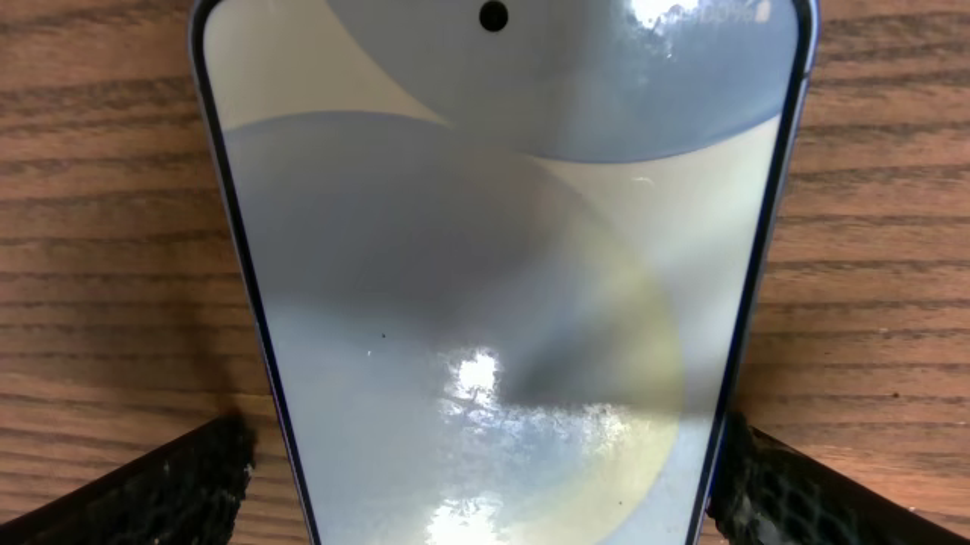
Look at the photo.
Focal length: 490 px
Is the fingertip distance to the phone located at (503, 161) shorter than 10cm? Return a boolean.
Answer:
true
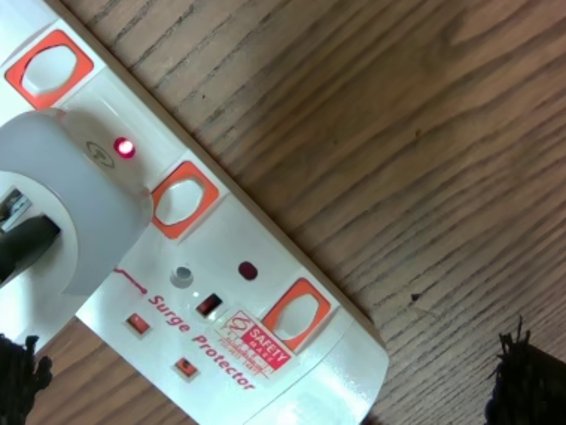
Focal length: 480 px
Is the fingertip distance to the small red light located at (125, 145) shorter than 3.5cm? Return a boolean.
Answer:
false
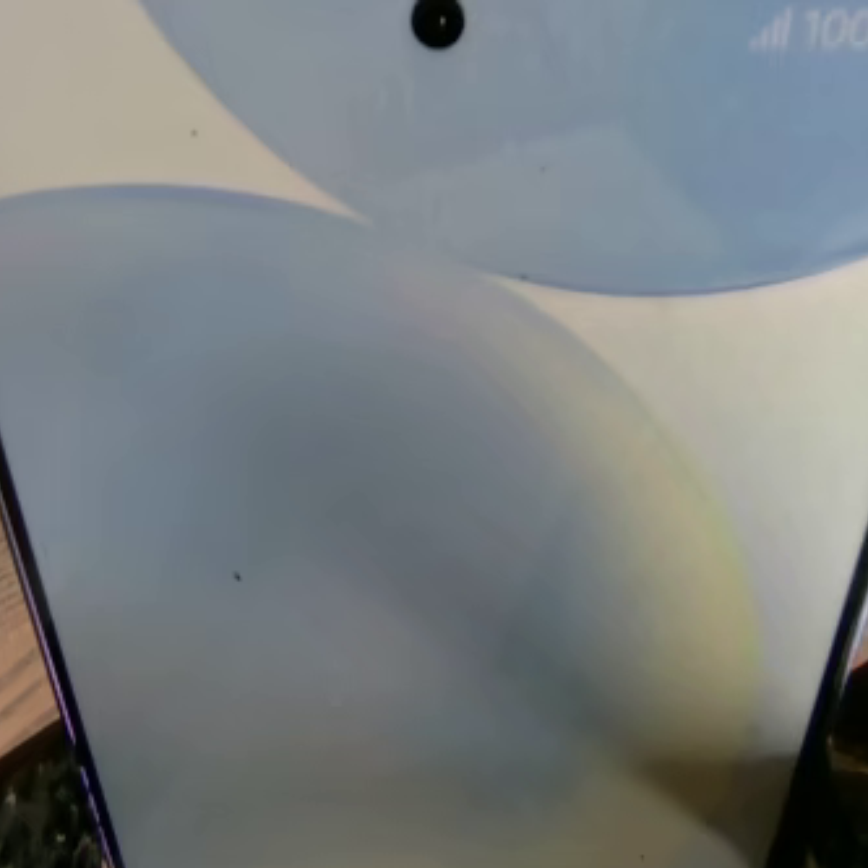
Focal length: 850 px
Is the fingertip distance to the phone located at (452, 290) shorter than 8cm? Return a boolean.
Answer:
true
